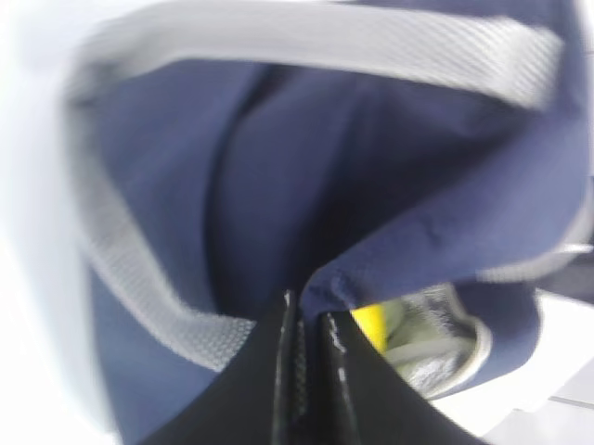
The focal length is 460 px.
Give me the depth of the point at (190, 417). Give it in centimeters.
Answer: about 6.6 cm
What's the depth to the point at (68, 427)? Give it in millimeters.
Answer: about 231 mm
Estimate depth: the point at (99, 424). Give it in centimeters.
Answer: about 23.5 cm
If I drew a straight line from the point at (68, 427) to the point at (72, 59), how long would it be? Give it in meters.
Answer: about 0.185 m
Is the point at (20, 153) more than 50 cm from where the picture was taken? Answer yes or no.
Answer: no
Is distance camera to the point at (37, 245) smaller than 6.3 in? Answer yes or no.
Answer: no
